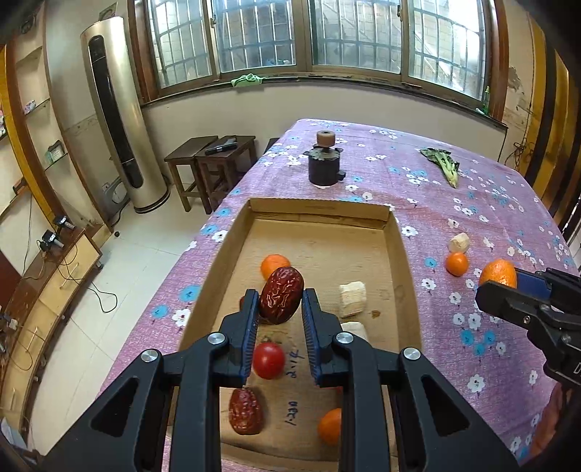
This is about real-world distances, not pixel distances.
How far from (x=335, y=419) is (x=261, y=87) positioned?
152.0cm

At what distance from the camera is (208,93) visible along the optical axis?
1275 mm

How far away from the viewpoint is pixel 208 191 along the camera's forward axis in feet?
4.763

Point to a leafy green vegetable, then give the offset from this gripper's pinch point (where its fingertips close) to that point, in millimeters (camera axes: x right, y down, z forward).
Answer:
(445,165), offset (403, -210, 283)

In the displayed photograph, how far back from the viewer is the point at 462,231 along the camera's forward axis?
275 millimetres

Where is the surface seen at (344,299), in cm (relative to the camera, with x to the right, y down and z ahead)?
(6.0, 5.8, 19.9)

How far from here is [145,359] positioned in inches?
2.41

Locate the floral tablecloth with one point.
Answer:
(472,203)

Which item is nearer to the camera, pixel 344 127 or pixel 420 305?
pixel 420 305

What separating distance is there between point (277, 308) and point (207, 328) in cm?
13.0

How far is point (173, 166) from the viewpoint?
1369 millimetres

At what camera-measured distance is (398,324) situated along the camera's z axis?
0.198 meters

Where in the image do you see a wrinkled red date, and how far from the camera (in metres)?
[280,300], 0.111 metres

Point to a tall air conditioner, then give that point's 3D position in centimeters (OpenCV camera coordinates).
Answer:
[120, 116], at (-115.7, -87.9, 113.4)

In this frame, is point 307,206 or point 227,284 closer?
point 227,284

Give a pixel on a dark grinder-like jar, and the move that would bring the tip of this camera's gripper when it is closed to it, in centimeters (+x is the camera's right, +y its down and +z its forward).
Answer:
(324, 163), offset (7.7, -16.2, 23.5)

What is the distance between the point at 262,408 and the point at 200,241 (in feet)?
0.757

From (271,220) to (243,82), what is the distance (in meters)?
1.263

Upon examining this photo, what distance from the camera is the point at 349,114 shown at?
115.2cm

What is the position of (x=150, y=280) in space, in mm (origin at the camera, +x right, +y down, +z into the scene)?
(-797, 263, 1203)

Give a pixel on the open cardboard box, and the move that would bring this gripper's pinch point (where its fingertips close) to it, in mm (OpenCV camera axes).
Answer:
(319, 212), offset (56, -69, 176)

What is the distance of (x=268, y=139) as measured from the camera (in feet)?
4.662

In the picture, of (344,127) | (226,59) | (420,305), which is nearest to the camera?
(420,305)
